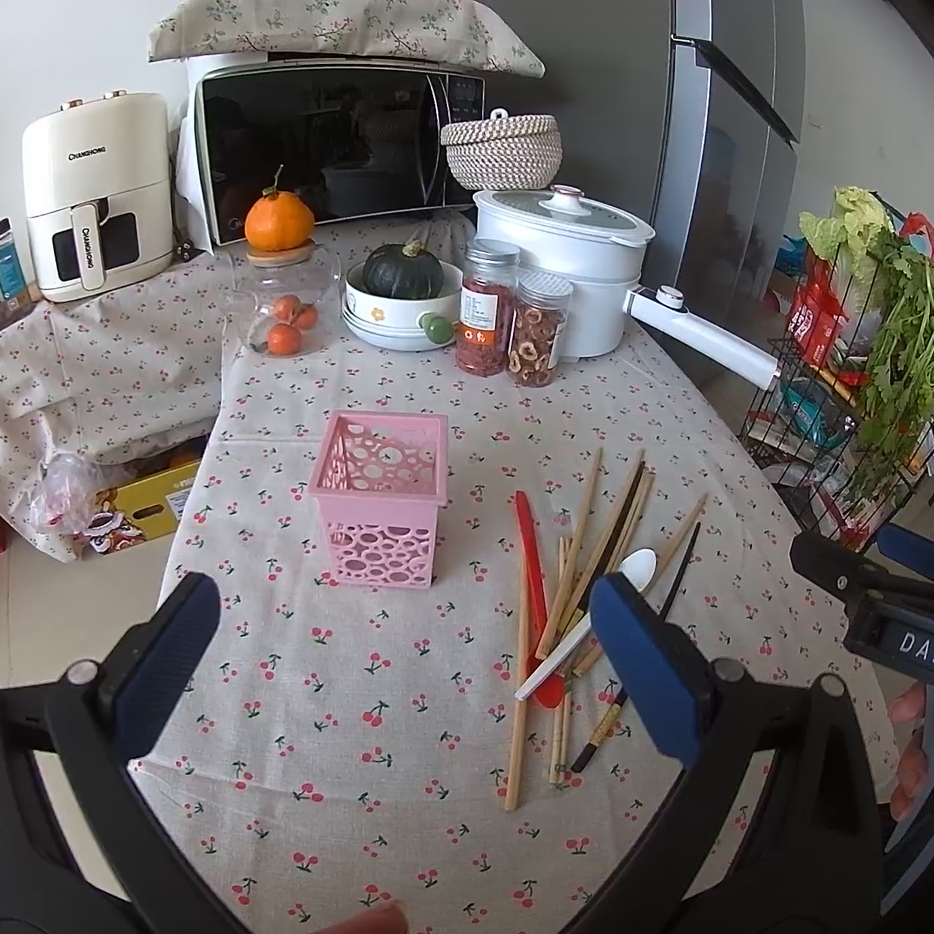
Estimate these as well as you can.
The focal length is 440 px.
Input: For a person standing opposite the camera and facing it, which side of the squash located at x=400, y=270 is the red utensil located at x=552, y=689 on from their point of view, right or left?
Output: left
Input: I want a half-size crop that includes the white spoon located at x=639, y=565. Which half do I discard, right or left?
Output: left
